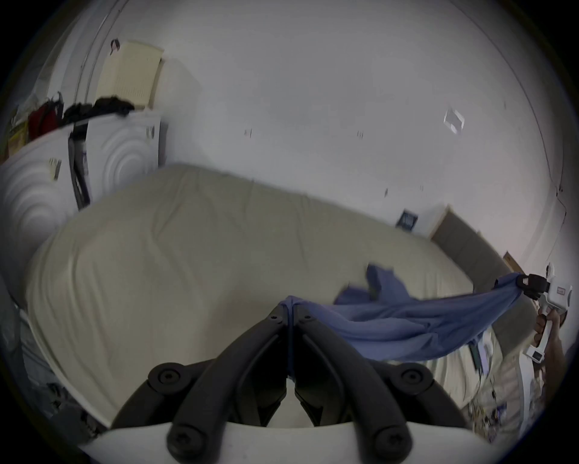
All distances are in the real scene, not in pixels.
Question: Between the spot at <345, 134> and the spot at <215, 146>, what's the distance? Reply in plain English.
Answer: Approximately 826 mm.

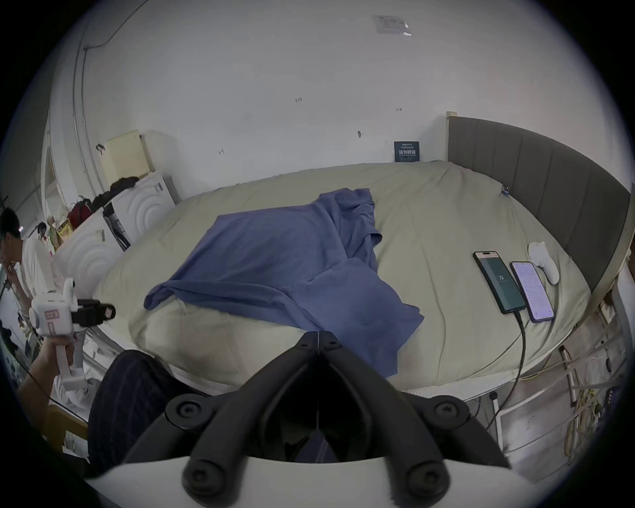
Question: Between the spot at <457, 285> and the spot at <190, 356>, what's the distance? Reply in plain English.
Answer: Approximately 518 mm.

